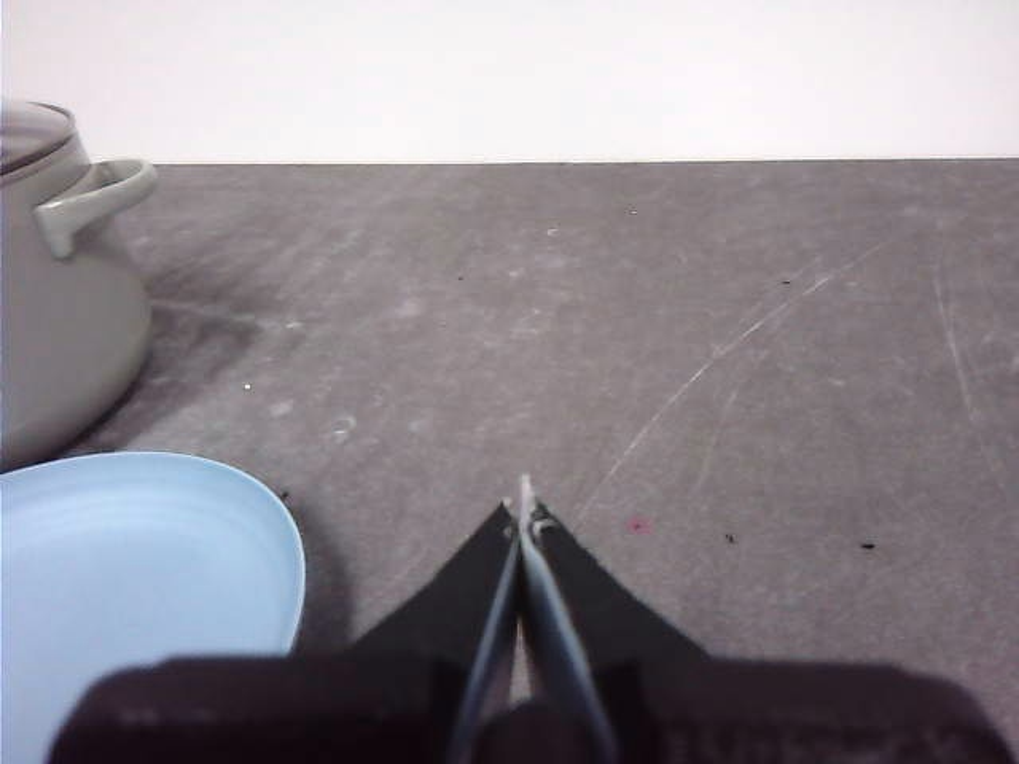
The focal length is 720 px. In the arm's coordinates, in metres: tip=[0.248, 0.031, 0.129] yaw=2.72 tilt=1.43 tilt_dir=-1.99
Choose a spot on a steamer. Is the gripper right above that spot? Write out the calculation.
Steamer: at (56, 295)
Spot straight below the gripper: below the image
Offset right in the image ≈ -0.211 m
Offset up in the image ≈ 0.200 m
Image right, in the arm's axes = (cos(yaw), sin(yaw)) = (cos(2.72), sin(2.72)) = (-0.912, 0.409)
Image up, in the arm's axes = (-sin(yaw), cos(yaw)) = (-0.409, -0.912)
Move = offset right * image right + offset up * image up = -0.211 * (-0.912, 0.409) + 0.200 * (-0.409, -0.912) = (0.111, -0.269) m
Target = tip + move = (0.248, 0.031) + (0.111, -0.269) = (0.359, -0.238) m
Length of the move = sqrt(0.111^2 + (-0.269)^2) = 0.291 m
Lined up (within 0.02 m)? 0.291 >= 0.02, so no
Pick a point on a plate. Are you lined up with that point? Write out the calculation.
Plate: at (134, 583)
Spot straight below the gripper: below the image
Offset right in the image ≈ -0.152 m
Offset up in the image ≈ 0.103 m
Image right, in the arm's axes = (cos(yaw), sin(yaw)) = (cos(2.72), sin(2.72)) = (-0.912, 0.409)
Image up, in the arm's axes = (-sin(yaw), cos(yaw)) = (-0.409, -0.912)
Move = offset right * image right + offset up * image up = -0.152 * (-0.912, 0.409) + 0.103 * (-0.409, -0.912) = (0.096, -0.156) m
Target = tip + move = (0.248, 0.031) + (0.096, -0.156) = (0.344, -0.125) m
Length of the move = sqrt(0.096^2 + (-0.156)^2) = 0.183 m
Lined up (within 0.02 m)? 0.183 >= 0.02, so no
